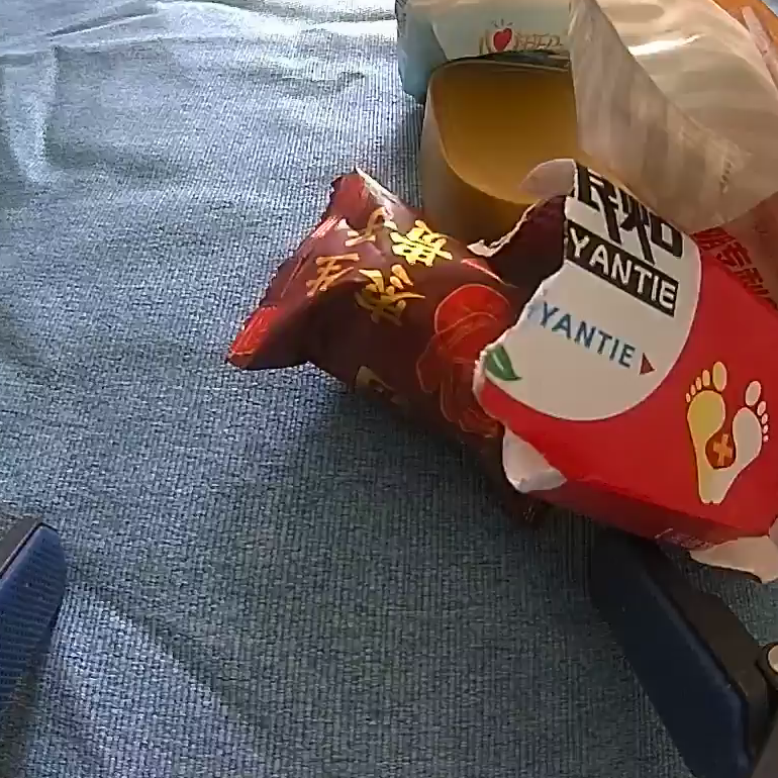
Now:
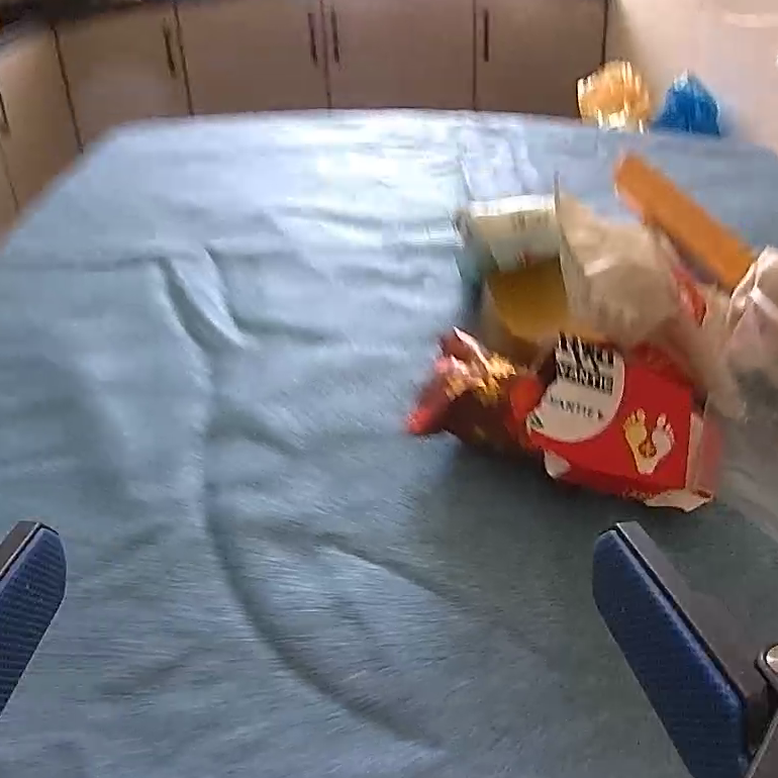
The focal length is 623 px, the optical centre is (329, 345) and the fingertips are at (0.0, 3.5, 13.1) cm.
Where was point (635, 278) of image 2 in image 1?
[737, 89]
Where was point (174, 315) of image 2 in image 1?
out of view
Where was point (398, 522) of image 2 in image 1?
[185, 539]
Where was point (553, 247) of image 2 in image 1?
[553, 22]
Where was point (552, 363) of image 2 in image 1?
[551, 234]
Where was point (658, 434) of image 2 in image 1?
[743, 422]
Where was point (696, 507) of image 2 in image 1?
[776, 576]
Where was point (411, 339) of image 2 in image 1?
[300, 180]
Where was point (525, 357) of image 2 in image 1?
[482, 227]
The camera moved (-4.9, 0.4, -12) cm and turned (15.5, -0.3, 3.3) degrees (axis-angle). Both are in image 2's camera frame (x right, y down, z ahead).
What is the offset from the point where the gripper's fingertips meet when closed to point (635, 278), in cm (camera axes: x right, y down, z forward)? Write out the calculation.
Same point in image 1: (737, 89)
Lens distortion: too large to triangulate
Depth ≈ 21.9 cm
Right of the camera ≈ 11.8 cm
Down from the camera ≈ -2.6 cm
Offset = (right, down, depth) − fingertips = (11.8, -2.6, 21.9) − (0.0, 3.5, 13.1) = (11.8, -6.1, 8.8) cm
Between the fingers? no
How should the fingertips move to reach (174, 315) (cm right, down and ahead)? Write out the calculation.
Same point in image 1: out of view, so can't triangulate
Depth ≈ 32.7 cm
Right of the camera ≈ -8.4 cm
Down from the camera ≈ -1.6 cm
Offset = (right, down, depth) − fingertips = (-8.4, -1.6, 32.7) − (0.0, 3.5, 13.1) = (-8.4, -5.1, 19.6) cm
Between the fingers? no
